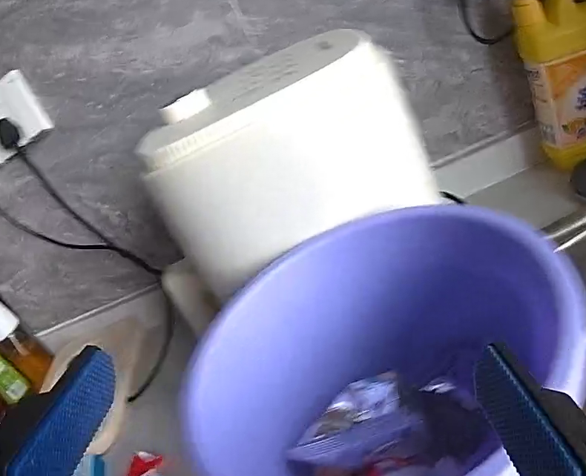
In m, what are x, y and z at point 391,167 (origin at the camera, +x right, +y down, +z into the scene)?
(0.064, -0.045, 0.290)

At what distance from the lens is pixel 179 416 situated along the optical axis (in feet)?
1.463

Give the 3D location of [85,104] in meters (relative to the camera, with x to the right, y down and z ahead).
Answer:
(-0.240, -0.152, 0.472)

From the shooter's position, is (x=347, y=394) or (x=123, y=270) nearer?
(x=347, y=394)

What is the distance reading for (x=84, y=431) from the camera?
90 mm

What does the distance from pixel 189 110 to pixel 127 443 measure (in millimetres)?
354

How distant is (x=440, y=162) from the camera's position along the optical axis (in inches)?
20.75

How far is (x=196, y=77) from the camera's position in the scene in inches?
18.43

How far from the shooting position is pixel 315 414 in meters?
0.296

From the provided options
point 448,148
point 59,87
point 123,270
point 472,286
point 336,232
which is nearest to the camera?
point 472,286

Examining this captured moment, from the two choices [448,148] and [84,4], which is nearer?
[84,4]

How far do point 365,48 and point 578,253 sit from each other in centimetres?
30.9

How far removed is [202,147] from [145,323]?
1.340ft

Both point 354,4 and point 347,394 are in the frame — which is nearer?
point 347,394

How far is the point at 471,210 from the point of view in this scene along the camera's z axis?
0.772 ft

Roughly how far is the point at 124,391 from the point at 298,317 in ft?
1.027

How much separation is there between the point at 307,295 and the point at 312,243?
3.3 cm

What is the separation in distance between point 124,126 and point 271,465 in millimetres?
403

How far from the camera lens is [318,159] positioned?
0.902 ft

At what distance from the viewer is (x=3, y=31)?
416 millimetres

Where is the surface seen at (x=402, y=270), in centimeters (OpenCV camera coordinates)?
(6.9, 2.1, 28.2)

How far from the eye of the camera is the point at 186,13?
0.431 meters

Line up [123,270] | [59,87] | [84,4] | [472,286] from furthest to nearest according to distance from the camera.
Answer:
1. [123,270]
2. [59,87]
3. [84,4]
4. [472,286]
